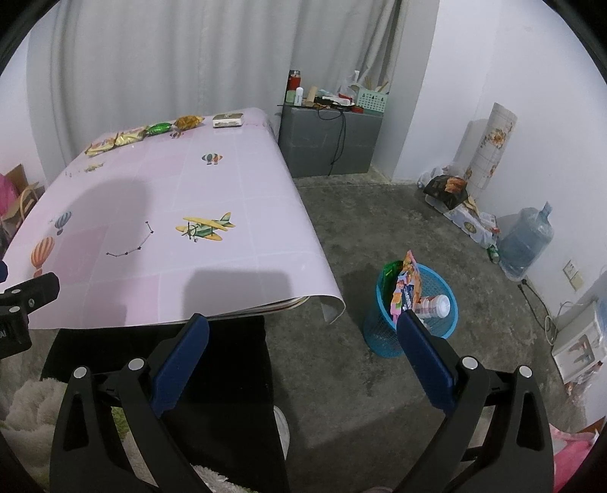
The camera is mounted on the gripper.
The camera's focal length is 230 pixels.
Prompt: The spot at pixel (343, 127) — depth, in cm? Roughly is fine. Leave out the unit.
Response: 108

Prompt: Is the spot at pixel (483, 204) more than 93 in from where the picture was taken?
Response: No

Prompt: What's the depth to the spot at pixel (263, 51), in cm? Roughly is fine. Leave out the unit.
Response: 78

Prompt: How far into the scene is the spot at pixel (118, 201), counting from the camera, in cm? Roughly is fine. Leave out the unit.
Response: 26

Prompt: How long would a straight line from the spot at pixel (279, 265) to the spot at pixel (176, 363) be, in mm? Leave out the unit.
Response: 149

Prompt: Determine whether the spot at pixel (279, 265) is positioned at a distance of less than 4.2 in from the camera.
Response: No

